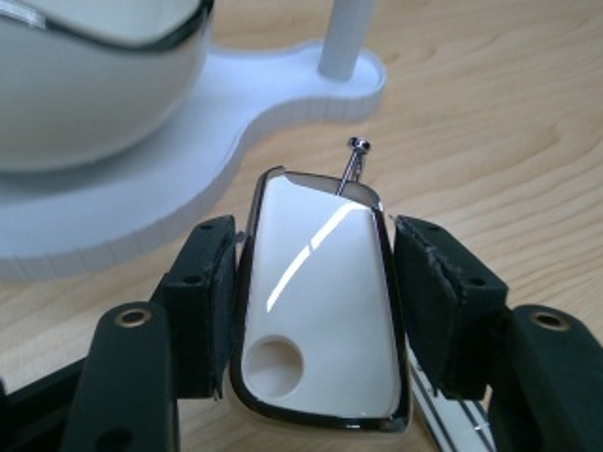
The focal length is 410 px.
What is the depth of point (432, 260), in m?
0.082
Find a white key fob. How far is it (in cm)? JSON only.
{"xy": [319, 311], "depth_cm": 8.7}
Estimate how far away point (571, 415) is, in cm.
4.8
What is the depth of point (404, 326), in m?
0.088
